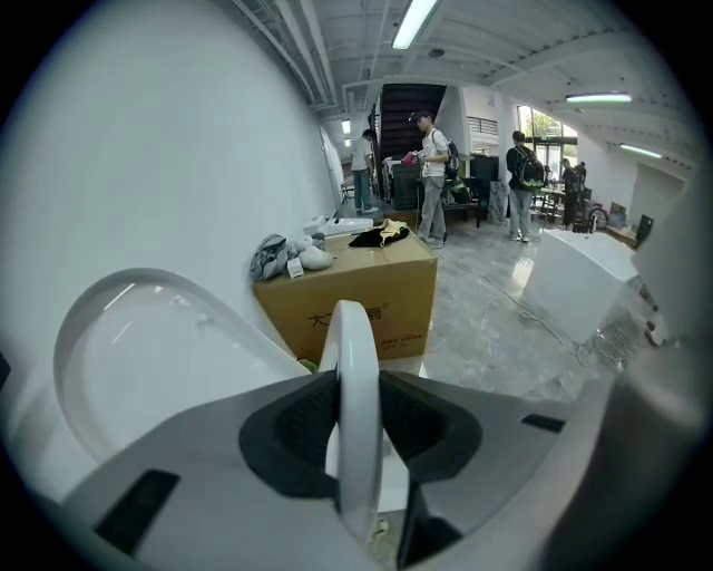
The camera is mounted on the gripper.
Which sits further from the lens, the spot at pixel (485, 358) or the spot at pixel (383, 305)? The spot at pixel (485, 358).
What's the depth to the spot at pixel (497, 303)? 117.8 cm.
Give me the direct distance from the spot at pixel (383, 305) to the spot at pixel (487, 375). 77.3 cm.
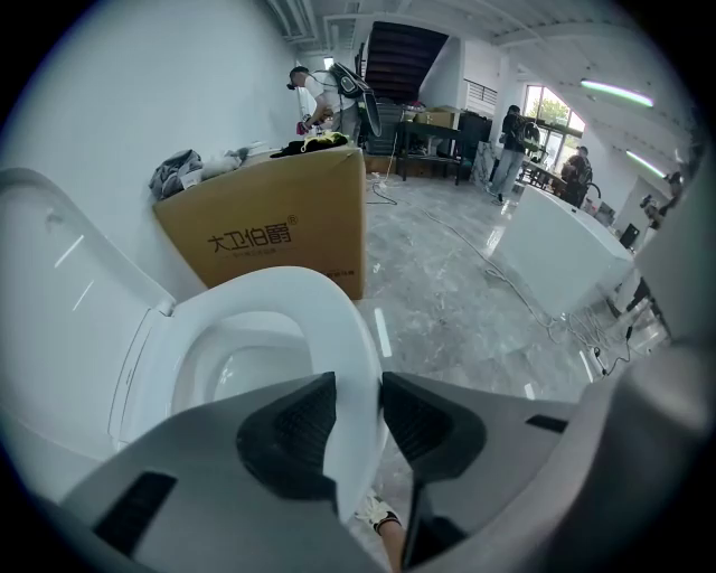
Which sits further from the lens, the cardboard box @ (274, 229) or the spot at pixel (477, 294)? The spot at pixel (477, 294).
What's the depth to the spot at pixel (416, 157)? 231.6 cm.
Give me the direct distance from the cardboard box @ (274, 229) to the spot at pixel (344, 365). 56.5 cm.
